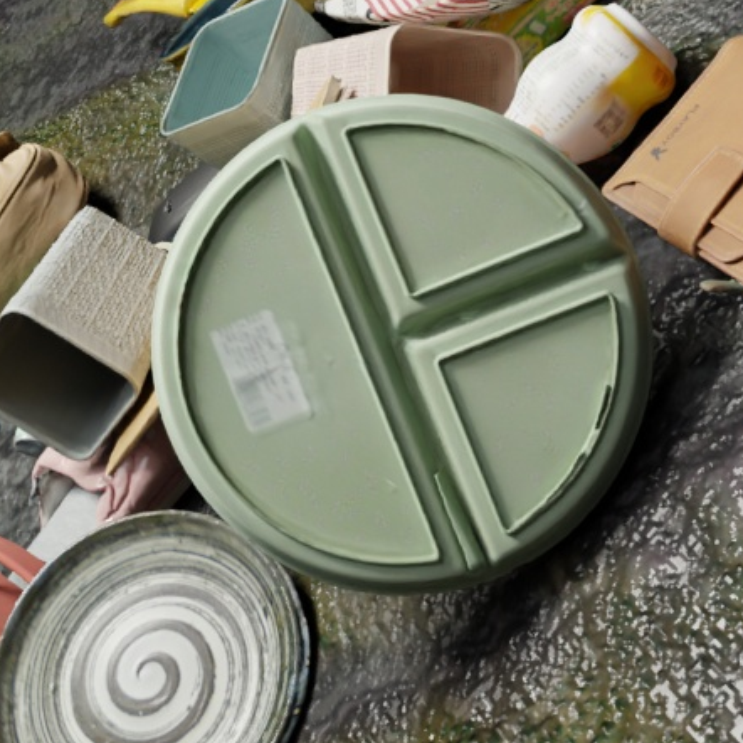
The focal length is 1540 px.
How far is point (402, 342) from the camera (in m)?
0.683
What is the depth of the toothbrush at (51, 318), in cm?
114.1
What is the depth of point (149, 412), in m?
0.845
